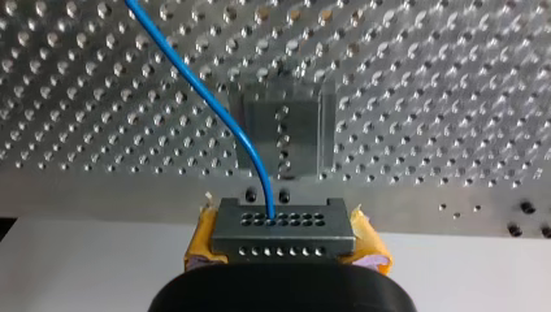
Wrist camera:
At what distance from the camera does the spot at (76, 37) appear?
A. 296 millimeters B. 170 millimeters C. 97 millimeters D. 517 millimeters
A. 296 millimeters
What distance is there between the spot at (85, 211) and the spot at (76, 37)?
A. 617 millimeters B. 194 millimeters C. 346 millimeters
B. 194 millimeters
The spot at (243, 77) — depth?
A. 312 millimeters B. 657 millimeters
A. 312 millimeters
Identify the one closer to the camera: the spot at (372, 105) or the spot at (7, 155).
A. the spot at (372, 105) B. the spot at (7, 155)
A. the spot at (372, 105)
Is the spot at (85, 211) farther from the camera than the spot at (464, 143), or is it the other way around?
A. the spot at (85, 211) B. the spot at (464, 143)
A. the spot at (85, 211)
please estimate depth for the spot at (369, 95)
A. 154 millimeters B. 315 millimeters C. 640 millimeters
B. 315 millimeters
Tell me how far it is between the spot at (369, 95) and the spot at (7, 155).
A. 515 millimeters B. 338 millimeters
B. 338 millimeters
